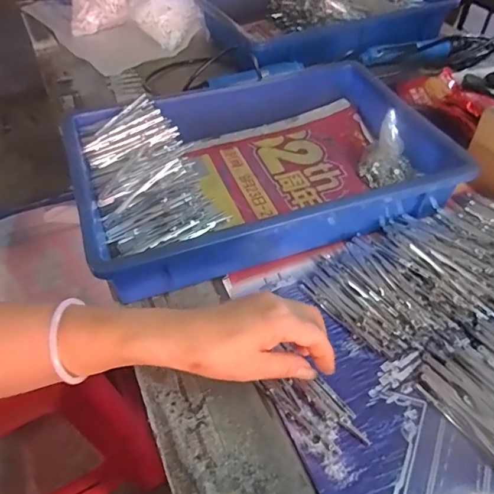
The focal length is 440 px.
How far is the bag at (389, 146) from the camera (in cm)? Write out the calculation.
Endpoints: (388, 110), (412, 177)
Actual size ≈ 9.2 cm
Size in pixels = √((412 − 388)² + (177 − 110)²) = 71 px
Depth = focal length × actual size / size in pixels = 440 × 9.2 / 71 = 57.0 cm
